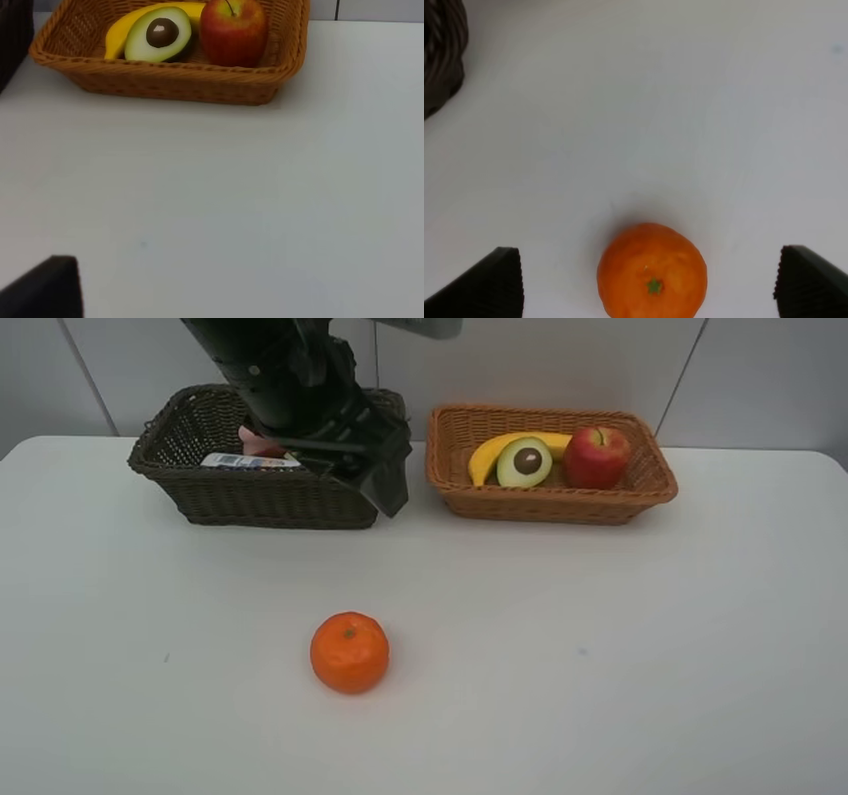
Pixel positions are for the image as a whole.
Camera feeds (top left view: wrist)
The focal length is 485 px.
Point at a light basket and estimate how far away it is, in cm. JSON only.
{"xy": [172, 80], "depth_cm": 53.8}
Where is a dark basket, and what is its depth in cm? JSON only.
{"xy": [14, 17], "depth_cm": 55.8}
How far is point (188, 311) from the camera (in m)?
0.403
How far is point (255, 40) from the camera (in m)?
0.557
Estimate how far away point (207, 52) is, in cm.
58.0
